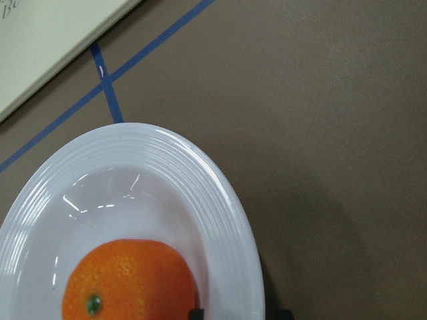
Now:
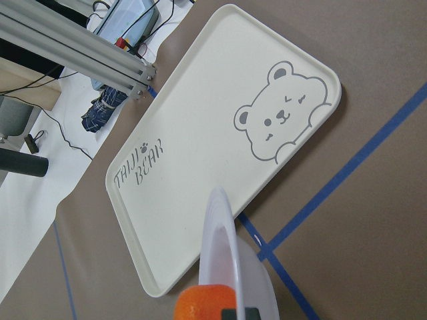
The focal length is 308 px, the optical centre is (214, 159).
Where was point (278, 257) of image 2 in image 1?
[115, 88]
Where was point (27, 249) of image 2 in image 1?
out of view
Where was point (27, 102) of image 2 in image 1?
out of view
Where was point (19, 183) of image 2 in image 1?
out of view
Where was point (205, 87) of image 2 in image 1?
out of view
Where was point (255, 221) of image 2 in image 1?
[106, 52]
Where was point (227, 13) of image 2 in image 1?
out of view
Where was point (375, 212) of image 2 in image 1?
[222, 39]
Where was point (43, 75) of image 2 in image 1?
out of view
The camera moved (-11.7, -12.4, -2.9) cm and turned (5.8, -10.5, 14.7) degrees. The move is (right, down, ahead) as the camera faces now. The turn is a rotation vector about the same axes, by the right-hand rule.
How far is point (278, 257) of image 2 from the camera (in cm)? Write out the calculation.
In image 1: (115, 88)
Lens distortion: small
Without the rotation = (115, 88) rotated by (-5.8, 10.5, -14.7) degrees = (165, 141)
Parallax in y = 141 - 257 = -116 px
Pixels from centre = 141 - 159 = -18 px
Depth = (focal length · move down - pixels from centre · move ahead) / parallax = (308 · (-12.4) - (-18) · (-2.9)) / (-116) = (-3819.2 - 52.2) / (-116) = -3871.4 / (-116) = 33.4 cm
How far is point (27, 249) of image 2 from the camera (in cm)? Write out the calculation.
In image 1: out of view, so can't triangulate
Depth by eye ≈ 103.6 cm
